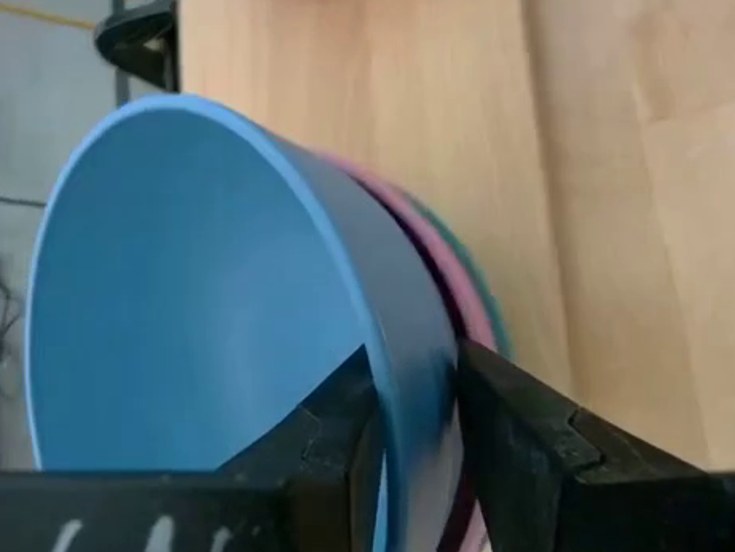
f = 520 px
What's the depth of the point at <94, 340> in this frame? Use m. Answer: 0.166 m
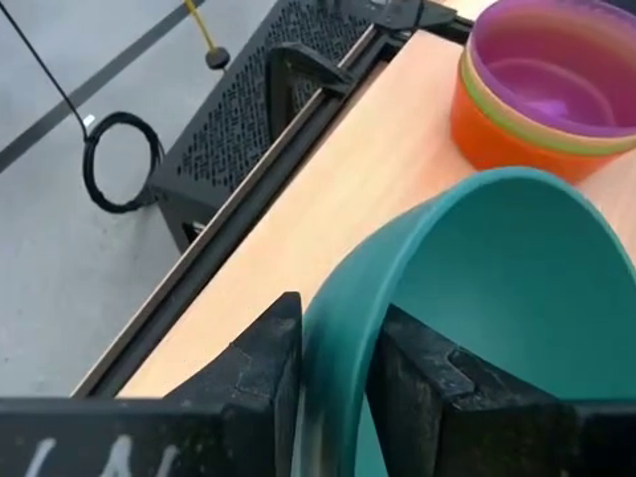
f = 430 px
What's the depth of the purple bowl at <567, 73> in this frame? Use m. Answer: 0.301 m
